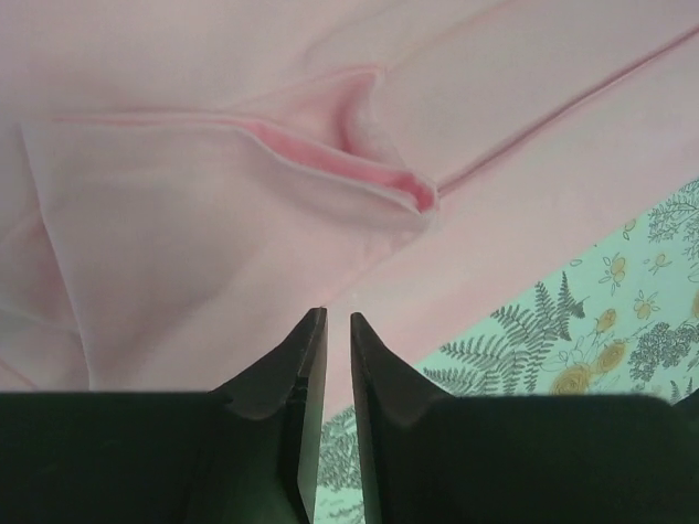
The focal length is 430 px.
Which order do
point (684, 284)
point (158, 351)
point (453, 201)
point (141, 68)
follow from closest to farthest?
point (141, 68) < point (158, 351) < point (453, 201) < point (684, 284)

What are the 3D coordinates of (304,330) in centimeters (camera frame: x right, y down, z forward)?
(-1.3, 1.9, 11.9)

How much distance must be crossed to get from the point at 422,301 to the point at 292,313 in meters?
0.075

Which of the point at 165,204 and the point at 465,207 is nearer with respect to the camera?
the point at 165,204

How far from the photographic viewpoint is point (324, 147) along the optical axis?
0.186 m

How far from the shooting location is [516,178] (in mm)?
236

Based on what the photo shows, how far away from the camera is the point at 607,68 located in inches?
9.15

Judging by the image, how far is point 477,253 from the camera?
0.805 ft

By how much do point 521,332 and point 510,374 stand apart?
1.30 inches

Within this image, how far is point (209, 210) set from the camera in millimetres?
182

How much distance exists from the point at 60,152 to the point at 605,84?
0.263 meters

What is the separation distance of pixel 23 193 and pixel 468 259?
0.209 meters

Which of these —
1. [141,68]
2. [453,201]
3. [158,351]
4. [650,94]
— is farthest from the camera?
[650,94]

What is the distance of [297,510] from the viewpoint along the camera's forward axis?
3.05 inches

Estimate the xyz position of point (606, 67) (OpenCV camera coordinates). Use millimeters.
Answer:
(137, -103, 232)

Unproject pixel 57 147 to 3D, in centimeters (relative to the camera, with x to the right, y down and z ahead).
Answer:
(-10.5, -4.1, 15.3)

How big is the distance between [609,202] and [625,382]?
0.174 m

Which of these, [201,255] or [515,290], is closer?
[201,255]

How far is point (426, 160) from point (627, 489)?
19.5 centimetres

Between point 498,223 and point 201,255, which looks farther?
point 498,223

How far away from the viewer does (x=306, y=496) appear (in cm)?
9.3

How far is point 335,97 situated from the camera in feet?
0.599

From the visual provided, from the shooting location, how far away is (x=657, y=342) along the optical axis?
352mm
